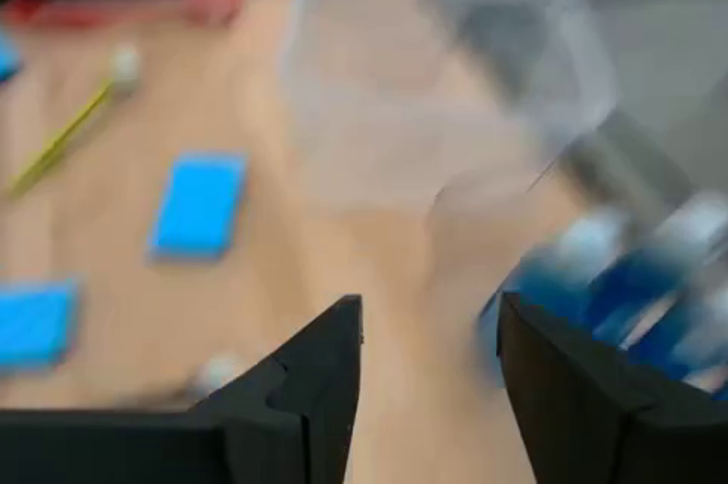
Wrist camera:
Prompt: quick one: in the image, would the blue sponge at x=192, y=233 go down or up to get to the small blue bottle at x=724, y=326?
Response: Down

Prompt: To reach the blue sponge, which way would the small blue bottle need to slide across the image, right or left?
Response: Left

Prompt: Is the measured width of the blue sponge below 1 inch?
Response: No

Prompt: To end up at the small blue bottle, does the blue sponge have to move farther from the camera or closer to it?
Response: Closer

